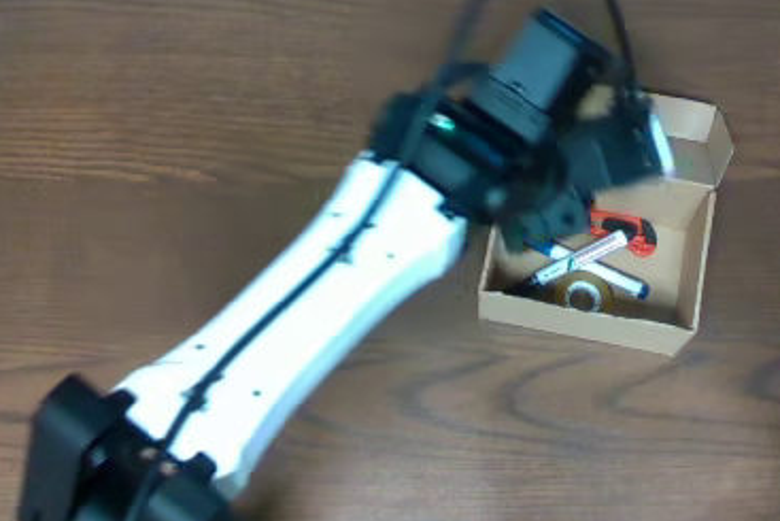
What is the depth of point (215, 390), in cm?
42.7
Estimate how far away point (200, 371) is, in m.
0.43
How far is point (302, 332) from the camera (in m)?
0.45
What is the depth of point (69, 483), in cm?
42.0
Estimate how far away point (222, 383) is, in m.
0.43
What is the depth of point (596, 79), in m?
0.58
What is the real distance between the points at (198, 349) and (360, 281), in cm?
8.0
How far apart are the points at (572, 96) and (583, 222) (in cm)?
11.9
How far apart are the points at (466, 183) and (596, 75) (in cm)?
12.9
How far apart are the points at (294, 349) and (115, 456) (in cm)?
11.1
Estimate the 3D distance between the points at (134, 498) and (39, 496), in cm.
4.1
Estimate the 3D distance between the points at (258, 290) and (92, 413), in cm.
8.9
